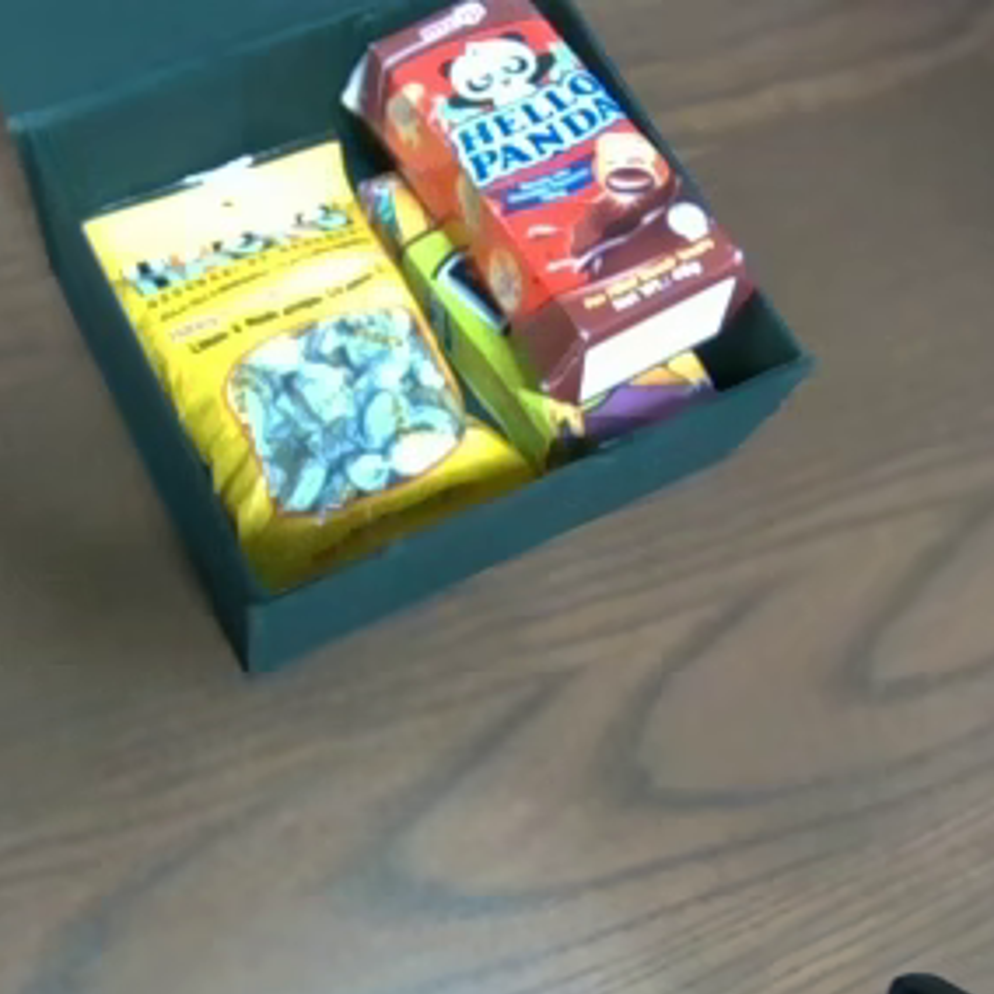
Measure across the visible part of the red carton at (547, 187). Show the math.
True size ≈ 6.3 cm
Endpoints: (467, 243), (634, 128)
Size in pixels = √((634 − 467)² + (243 − 128)²) = 203 px
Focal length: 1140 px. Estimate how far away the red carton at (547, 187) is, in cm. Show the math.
Depth = focal length × true size ÷ size in pixels = 1140 × 6.3 ÷ 203 = 35.4 cm
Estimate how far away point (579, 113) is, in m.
0.365
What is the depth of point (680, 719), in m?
0.408
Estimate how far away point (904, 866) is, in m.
0.399
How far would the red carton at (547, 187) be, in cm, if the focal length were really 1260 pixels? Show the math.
Depth = focal length × true size ÷ size in pixels = 1260 × 6.3 ÷ 203 = 39.1 cm
